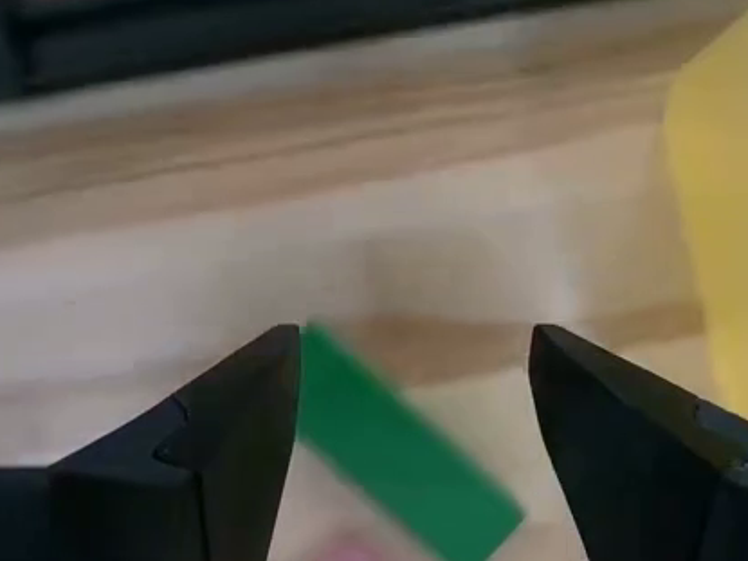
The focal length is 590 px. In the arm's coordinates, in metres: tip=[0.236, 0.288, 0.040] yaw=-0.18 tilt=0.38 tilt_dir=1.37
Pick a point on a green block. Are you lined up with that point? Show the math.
Green block: at (401, 453)
Going straight down, the gripper lands at: (403, 327)
Gap right in the picture ≈ -0.001 m
Gap up in the picture ≈ -0.036 m
Picture right, in the arm's axes = (cos(yaw), sin(yaw)) = (cos(-0.18), sin(-0.18)) = (0.984, -0.179)
Picture up, in the arm's axes = (-sin(yaw), cos(yaw)) = (0.179, 0.984)
Move = gap right · picture right + gap up · picture up = -0.001 · (0.984, -0.179) + (-0.036) · (0.179, 0.984) = (-0.007, -0.035) m
Target = tip + move = (0.236, 0.288) + (-0.007, -0.035) = (0.229, 0.253) m
Length of the move = √((-0.007)² + (-0.035)²) = 0.036 m
Lined up (within 0.02 m)? 0.036 ≥ 0.02, so no
